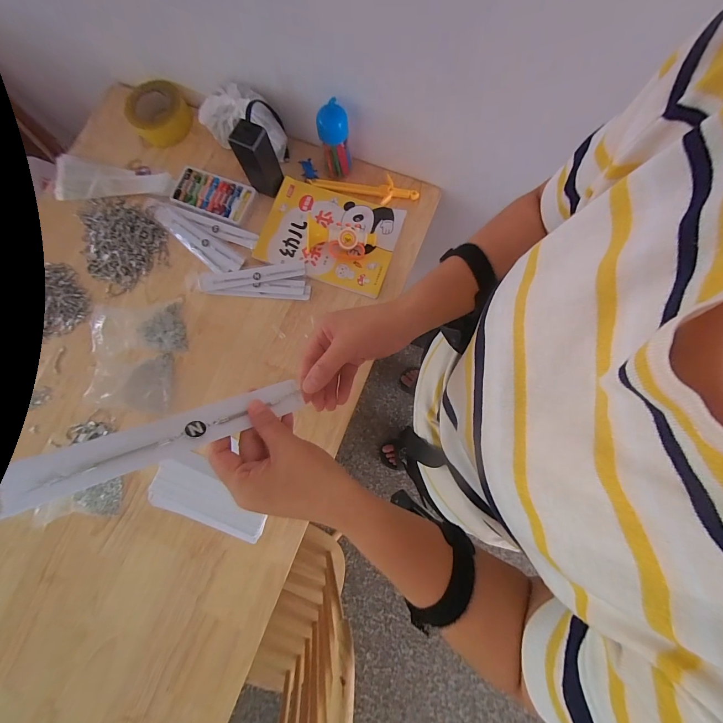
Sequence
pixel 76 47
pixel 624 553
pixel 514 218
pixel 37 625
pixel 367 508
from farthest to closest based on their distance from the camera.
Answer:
pixel 76 47 > pixel 37 625 > pixel 514 218 > pixel 367 508 > pixel 624 553

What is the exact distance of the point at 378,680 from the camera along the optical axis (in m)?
1.130

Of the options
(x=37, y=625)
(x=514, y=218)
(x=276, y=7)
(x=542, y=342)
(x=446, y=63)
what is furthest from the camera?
(x=37, y=625)

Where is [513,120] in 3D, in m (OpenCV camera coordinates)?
(0.219, -0.347, 0.478)

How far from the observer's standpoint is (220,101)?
1.944 feet

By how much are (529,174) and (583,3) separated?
0.210 m

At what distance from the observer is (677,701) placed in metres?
0.137

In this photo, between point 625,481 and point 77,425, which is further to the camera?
point 77,425

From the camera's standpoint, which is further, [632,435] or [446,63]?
[446,63]

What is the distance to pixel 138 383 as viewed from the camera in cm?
59.8

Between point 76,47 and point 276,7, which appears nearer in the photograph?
point 276,7

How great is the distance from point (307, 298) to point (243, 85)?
400 mm

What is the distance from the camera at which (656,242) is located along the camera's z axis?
171 mm

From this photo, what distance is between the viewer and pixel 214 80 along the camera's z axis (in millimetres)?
650

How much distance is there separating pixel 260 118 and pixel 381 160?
0.762 feet

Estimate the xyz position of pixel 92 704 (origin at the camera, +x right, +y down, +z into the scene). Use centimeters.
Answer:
(-42.3, 54.0, 52.2)

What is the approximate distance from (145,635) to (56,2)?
3.553 ft

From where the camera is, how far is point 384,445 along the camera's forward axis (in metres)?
1.234

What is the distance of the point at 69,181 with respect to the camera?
70.7cm

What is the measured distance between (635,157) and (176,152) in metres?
0.837

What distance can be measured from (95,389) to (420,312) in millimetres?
586

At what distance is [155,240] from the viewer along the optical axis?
668 mm

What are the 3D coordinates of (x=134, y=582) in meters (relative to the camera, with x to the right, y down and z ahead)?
(-0.384, 0.375, 0.562)
